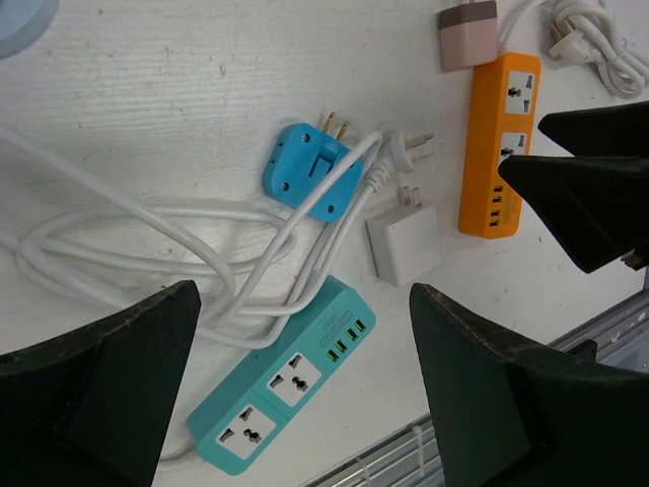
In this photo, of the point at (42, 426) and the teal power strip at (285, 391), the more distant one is the teal power strip at (285, 391).
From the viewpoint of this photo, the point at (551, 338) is 52.0 cm away.
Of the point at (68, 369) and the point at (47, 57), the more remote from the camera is the point at (47, 57).
